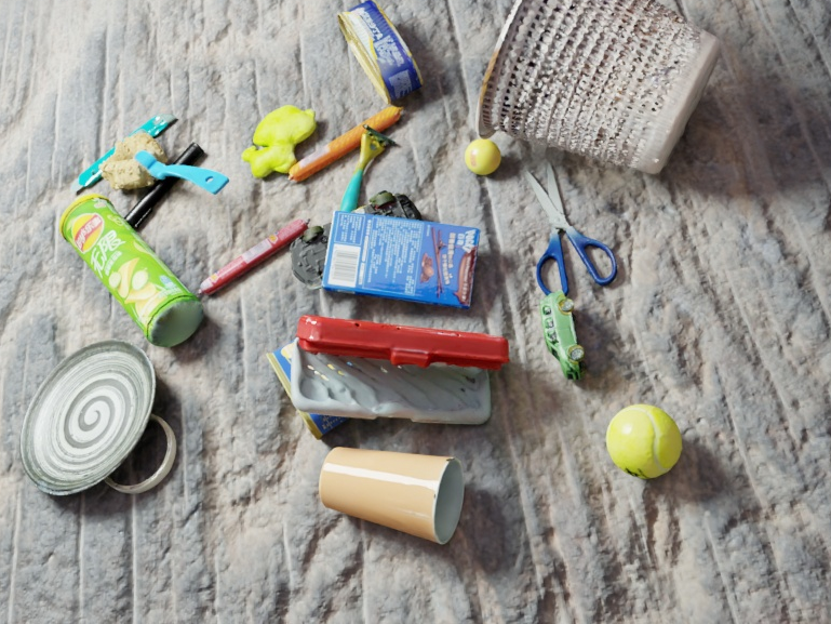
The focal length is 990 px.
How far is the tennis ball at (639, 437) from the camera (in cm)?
89.2
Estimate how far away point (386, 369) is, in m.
0.901
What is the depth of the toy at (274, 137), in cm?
120.8
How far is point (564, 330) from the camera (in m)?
0.957
